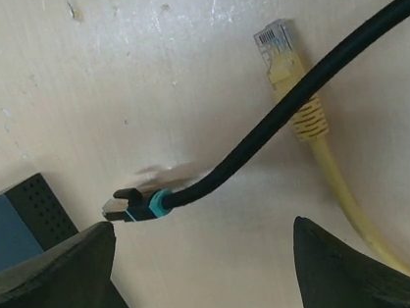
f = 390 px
Robot, is the plug at (131, 205) under 2 centimeters from your finger tips?
=> nope
